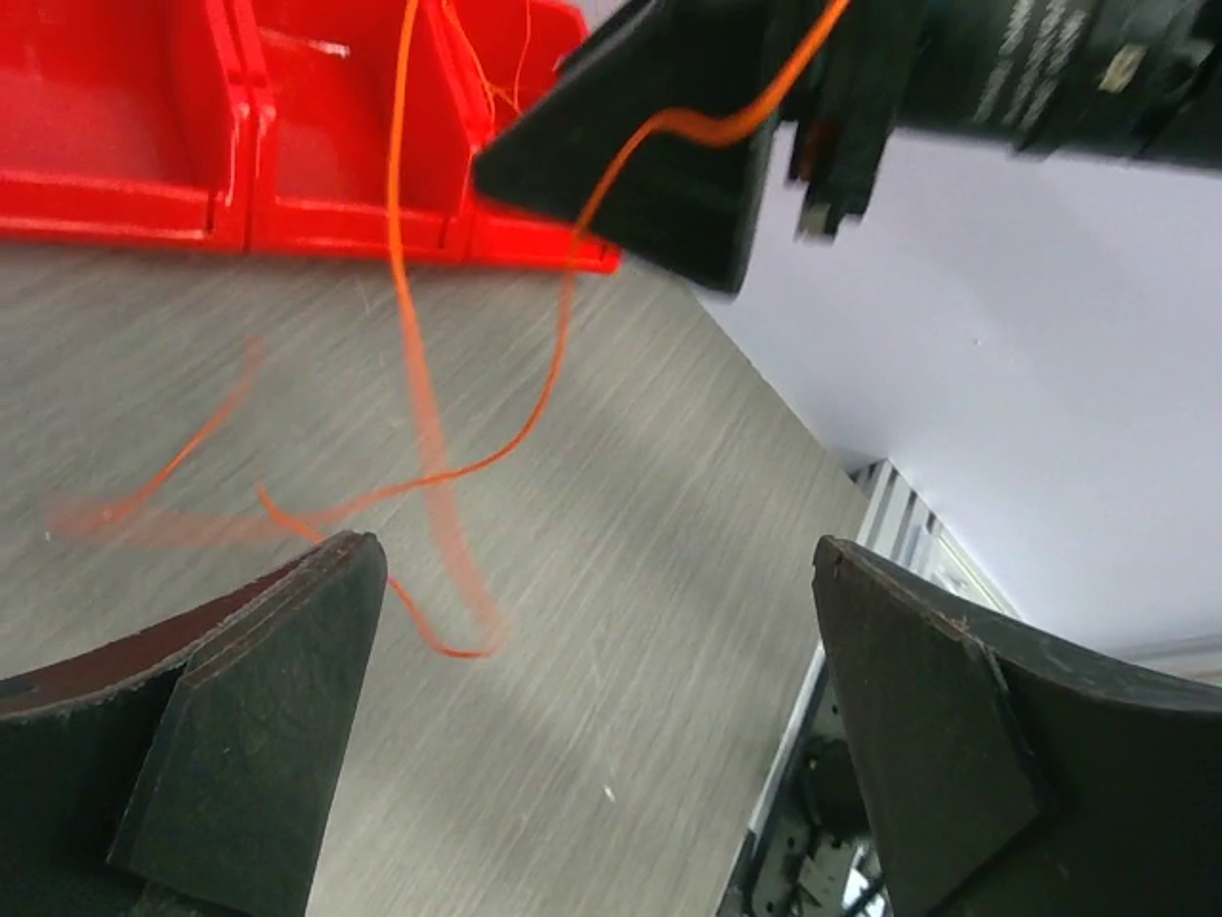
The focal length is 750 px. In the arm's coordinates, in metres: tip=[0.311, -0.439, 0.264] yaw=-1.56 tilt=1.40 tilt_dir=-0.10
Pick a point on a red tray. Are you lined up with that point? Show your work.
Red tray: at (180, 123)
Spot straight below the gripper: (285, 721)
Error right in the picture ≈ -0.114 m
Error up in the picture ≈ 0.277 m
Picture right, in the arm's axes = (cos(yaw), sin(yaw)) = (cos(-1.56), sin(-1.56)) = (0.011, -1.000)
Picture up, in the arm's axes = (-sin(yaw), cos(yaw)) = (1.000, 0.011)
Move = error right × picture right + error up × picture up = -0.114 × (0.011, -1.000) + 0.277 × (1.000, 0.011) = (0.276, 0.117) m
Goal = tip + move = (0.311, -0.439) + (0.276, 0.117) = (0.587, -0.322) m
Distance to move = √(0.276² + 0.117²) = 0.300 m
Lined up (within 0.02 m)? 0.300 ≥ 0.02, so no
